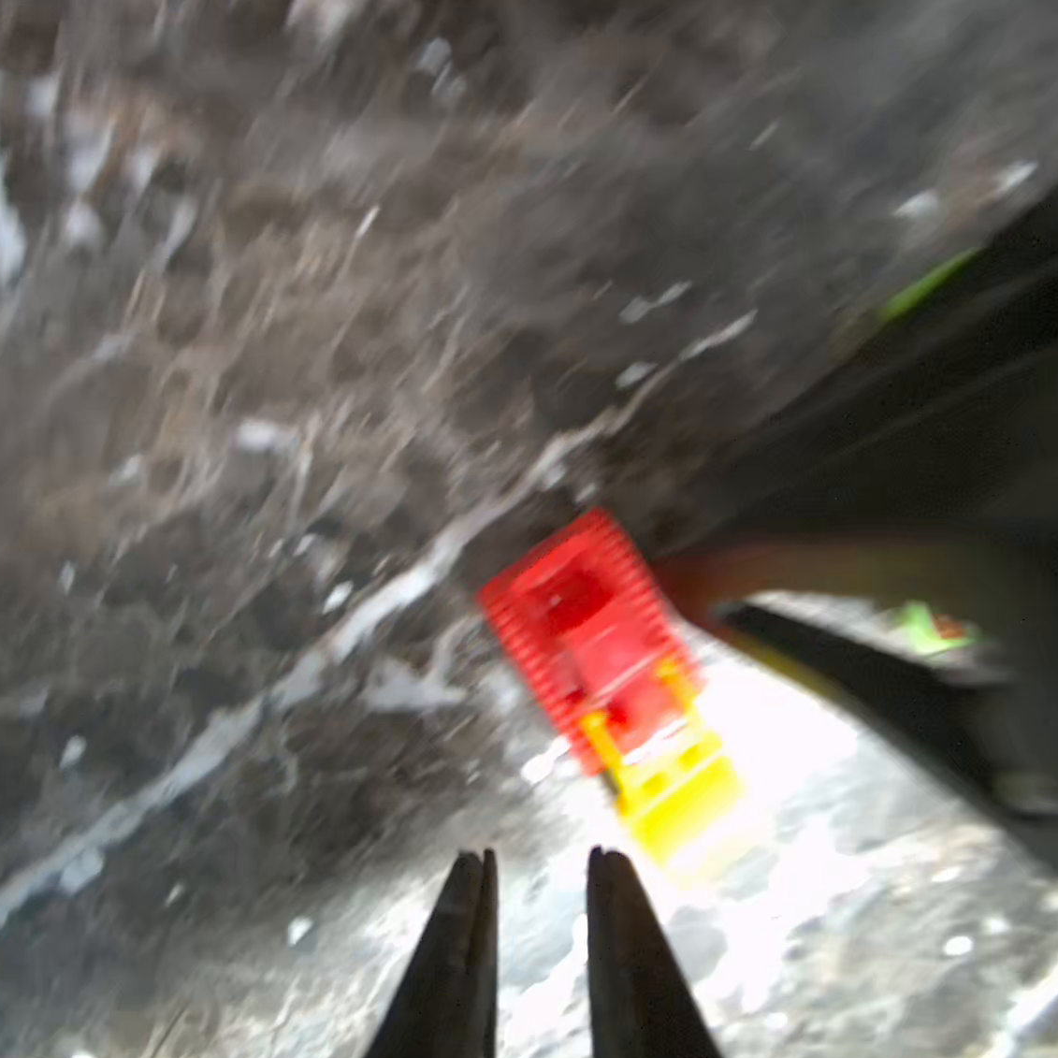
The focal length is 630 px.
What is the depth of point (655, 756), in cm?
12.9
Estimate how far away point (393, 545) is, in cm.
12.9
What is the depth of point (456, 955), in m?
0.073
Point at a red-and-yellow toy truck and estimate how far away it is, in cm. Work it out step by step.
Pixel: (608, 676)
Opposite edges: (536, 547), (714, 824)
Size in pixels = sqrt((714 - 536)^2 + (824 - 547)^2) = 329 px
True size: about 6.7 cm
Depth = focal length * true size / size in pixels = 630 * 6.7 / 329 = 12.8 cm
